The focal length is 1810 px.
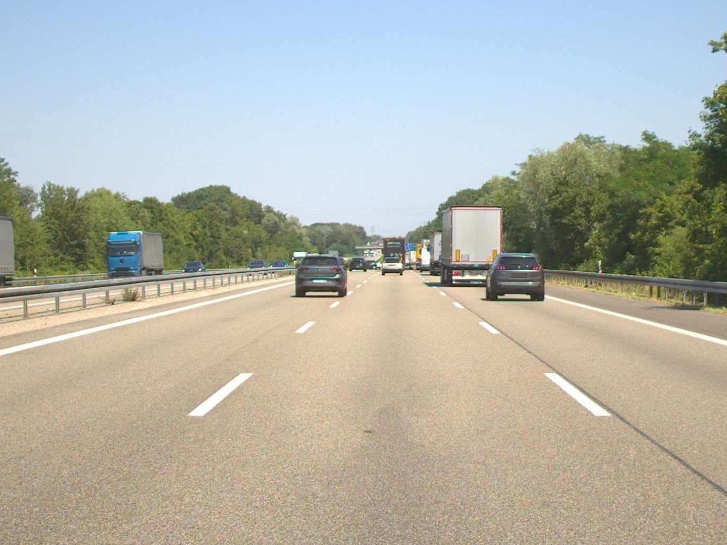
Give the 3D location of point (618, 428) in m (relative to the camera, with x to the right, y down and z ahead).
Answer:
(2.22, 1.35, 15.69)

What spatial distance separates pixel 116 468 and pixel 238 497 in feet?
5.58

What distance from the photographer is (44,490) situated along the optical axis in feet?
37.9

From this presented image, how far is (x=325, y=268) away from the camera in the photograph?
63.3 metres

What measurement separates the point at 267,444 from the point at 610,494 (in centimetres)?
374

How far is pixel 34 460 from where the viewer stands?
13.2 metres

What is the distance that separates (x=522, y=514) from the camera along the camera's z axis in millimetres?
10592

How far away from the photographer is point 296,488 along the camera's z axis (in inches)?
462

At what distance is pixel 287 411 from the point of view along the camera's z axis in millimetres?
17288

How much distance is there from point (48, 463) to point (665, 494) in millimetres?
4446

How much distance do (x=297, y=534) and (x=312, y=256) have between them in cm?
5368

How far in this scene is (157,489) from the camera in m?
11.7

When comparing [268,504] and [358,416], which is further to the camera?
[358,416]

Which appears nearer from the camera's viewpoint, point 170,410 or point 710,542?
point 710,542

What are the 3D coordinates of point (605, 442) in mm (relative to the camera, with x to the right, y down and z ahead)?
(1944, 1356, 14517)

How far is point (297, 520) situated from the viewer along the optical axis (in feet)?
34.1

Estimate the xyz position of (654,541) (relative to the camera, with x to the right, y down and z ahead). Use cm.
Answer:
(154, 141, 953)

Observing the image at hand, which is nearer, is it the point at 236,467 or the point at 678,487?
the point at 678,487

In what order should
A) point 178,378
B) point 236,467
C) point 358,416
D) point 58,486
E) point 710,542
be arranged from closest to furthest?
point 710,542, point 58,486, point 236,467, point 358,416, point 178,378

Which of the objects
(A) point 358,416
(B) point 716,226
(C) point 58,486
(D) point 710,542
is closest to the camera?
(D) point 710,542

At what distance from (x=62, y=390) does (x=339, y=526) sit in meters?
10.0

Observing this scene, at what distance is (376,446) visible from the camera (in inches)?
562

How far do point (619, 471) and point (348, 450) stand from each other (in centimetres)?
234
